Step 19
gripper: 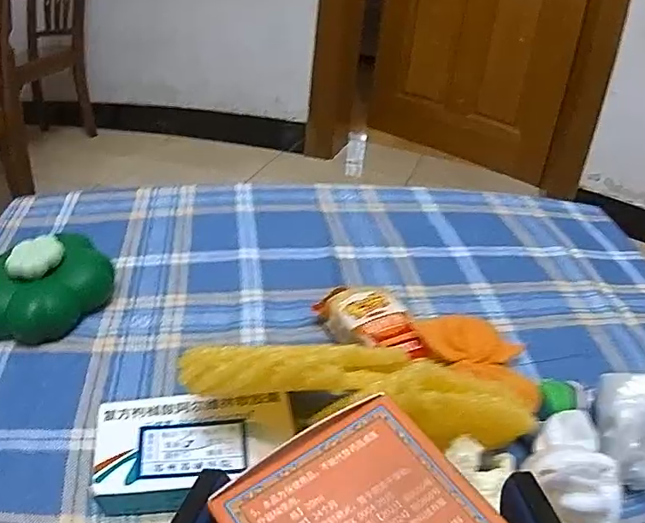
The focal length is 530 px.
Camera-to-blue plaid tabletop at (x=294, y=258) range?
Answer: 14.0 inches.
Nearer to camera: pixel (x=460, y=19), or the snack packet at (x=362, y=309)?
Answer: The snack packet at (x=362, y=309).
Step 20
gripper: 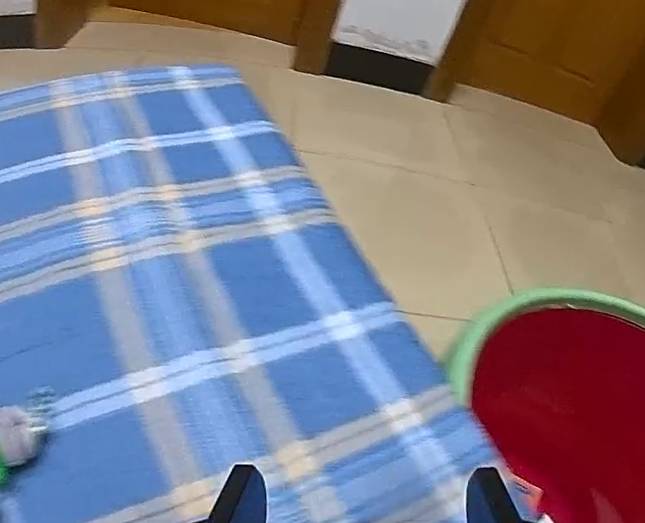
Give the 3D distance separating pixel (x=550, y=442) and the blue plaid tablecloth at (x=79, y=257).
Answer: 15.7 inches.
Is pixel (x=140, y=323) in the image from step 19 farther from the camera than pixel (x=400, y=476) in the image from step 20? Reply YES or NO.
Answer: YES.
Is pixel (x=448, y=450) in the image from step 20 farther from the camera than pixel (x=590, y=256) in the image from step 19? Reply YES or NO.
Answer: NO.
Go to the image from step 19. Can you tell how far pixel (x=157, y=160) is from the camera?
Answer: 73.4 inches.
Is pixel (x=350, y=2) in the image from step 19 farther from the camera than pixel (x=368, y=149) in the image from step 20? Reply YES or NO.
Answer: YES.
